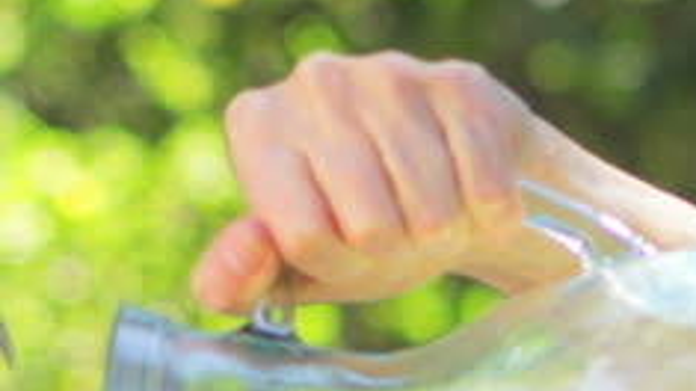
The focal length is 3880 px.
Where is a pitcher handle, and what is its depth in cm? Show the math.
Position in the image: (540, 217)
Opposite edges: (250, 318), (617, 217)
Size in pixels = √((617 - 250)² + (318 - 217)²) = 381 px
Real size ≈ 15.0 cm
Depth = focal length × real size / size in pixels = 3880 × 15.0 / 381 = 152.8 cm
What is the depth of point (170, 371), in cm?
144.2
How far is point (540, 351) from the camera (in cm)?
148.1
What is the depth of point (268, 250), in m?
1.511
